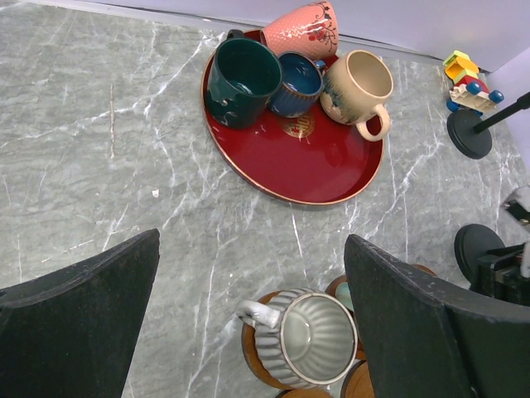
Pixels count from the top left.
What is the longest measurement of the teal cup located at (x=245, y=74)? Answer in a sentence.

The longest side of the teal cup located at (x=245, y=74) is approximately 11.3 cm.

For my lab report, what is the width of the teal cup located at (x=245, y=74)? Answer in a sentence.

The real-world width of the teal cup located at (x=245, y=74) is close to 7.8 cm.

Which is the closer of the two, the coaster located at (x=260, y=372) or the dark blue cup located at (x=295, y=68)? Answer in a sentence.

Between the coaster located at (x=260, y=372) and the dark blue cup located at (x=295, y=68), the lens is nearest to the coaster.

